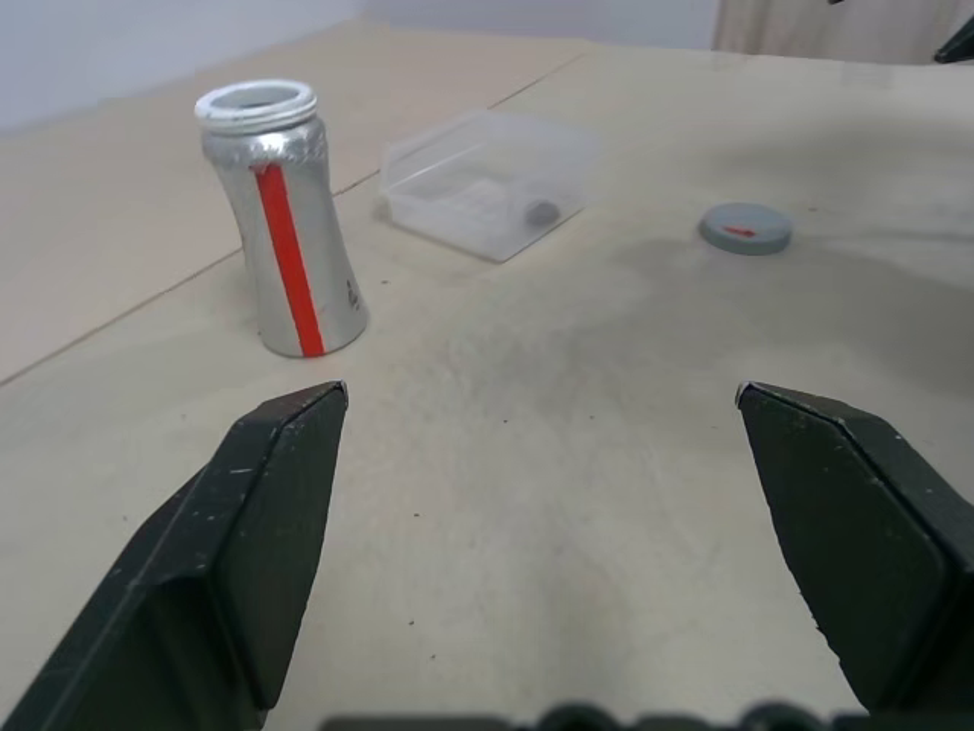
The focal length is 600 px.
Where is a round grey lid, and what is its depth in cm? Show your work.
Location: (752, 229)
Edges: (702, 223), (790, 234)
Apparent size = √((790 − 702)² + (234 − 223)²) = 89 px
Real size ≈ 4.5 cm
Distance = focal length × real size / apparent size = 600 × 4.5 / 89 = 30.3 cm
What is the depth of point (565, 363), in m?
0.25
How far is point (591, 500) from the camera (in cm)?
20.0
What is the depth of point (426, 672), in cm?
16.2
